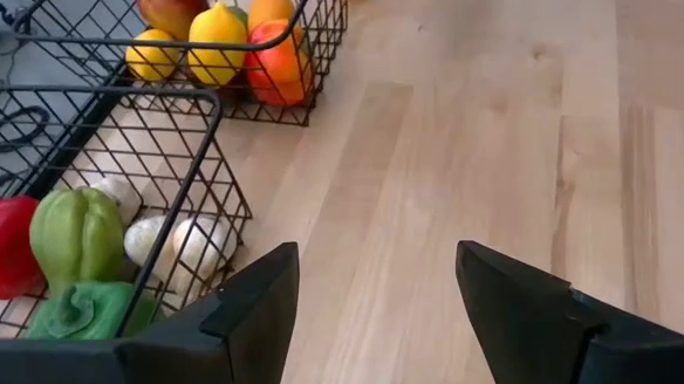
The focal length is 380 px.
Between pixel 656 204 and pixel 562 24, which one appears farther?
pixel 562 24

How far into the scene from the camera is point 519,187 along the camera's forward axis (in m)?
0.32

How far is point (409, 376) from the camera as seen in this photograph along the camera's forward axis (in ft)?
0.84

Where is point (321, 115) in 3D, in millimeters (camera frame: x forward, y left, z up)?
(395, 21, 79)

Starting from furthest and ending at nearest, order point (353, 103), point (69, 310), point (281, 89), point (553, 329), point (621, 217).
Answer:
point (353, 103), point (281, 89), point (621, 217), point (69, 310), point (553, 329)

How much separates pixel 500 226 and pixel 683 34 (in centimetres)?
29.0

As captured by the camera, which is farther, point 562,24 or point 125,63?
point 125,63

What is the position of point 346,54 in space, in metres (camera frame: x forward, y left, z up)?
(0.438, -0.005, 0.158)

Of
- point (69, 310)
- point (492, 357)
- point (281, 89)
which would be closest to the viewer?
point (492, 357)

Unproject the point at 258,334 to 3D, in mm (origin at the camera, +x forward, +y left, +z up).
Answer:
(71, 16, -27)

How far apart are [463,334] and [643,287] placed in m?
0.13

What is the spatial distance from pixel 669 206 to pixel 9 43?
3087 mm

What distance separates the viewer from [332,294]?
0.29m

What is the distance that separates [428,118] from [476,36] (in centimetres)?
12.9

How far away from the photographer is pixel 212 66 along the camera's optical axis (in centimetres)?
33.5

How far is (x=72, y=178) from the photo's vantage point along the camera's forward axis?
0.41m

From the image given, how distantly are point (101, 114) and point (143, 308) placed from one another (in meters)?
0.29

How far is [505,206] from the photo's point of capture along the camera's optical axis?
1.012 ft

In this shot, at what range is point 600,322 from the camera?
0.200 ft

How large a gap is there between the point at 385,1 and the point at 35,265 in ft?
1.53

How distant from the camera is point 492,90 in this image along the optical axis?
375 millimetres

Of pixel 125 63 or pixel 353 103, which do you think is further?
pixel 125 63

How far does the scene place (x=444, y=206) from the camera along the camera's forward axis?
1.042 feet
